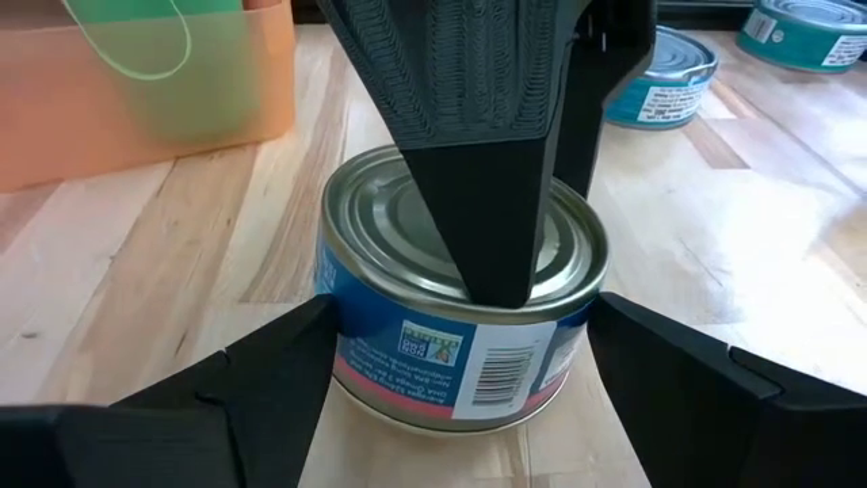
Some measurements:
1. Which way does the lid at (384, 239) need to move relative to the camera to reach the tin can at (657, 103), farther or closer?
farther
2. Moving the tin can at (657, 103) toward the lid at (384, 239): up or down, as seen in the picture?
down
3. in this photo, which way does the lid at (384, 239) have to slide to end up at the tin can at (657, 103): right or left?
right
